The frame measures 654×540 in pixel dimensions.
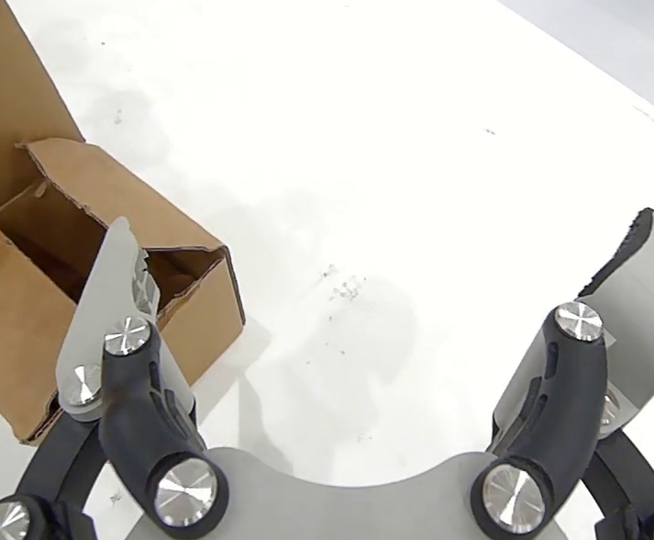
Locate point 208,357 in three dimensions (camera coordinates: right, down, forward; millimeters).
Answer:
(-57, 42, 223)

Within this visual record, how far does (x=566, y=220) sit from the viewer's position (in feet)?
0.917

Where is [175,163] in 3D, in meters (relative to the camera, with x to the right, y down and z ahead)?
(-0.101, -0.066, 0.288)

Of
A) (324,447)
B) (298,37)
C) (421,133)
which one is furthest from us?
(298,37)

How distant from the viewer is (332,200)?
280 millimetres

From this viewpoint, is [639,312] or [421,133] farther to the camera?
[421,133]

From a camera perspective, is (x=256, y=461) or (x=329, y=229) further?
(x=329, y=229)

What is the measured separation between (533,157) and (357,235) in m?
0.148

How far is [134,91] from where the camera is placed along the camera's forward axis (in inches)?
12.34

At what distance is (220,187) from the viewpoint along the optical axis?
281 mm

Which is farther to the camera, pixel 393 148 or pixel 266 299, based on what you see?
pixel 393 148

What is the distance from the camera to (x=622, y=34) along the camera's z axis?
4.599ft

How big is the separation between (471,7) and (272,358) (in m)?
0.358

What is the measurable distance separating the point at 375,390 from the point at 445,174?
0.481ft

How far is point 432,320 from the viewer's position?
24.9 cm

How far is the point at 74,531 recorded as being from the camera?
84mm

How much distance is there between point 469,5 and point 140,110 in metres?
0.304

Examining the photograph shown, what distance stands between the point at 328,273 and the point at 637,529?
0.648 feet

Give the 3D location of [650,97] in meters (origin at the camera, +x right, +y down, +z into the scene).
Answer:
(1.049, -0.542, 1.266)

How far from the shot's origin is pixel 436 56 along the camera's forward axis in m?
0.344

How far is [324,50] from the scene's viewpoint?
1.119 ft

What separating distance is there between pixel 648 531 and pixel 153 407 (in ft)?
0.277

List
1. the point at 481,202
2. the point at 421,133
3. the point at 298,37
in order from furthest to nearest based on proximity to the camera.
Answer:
the point at 298,37 → the point at 421,133 → the point at 481,202
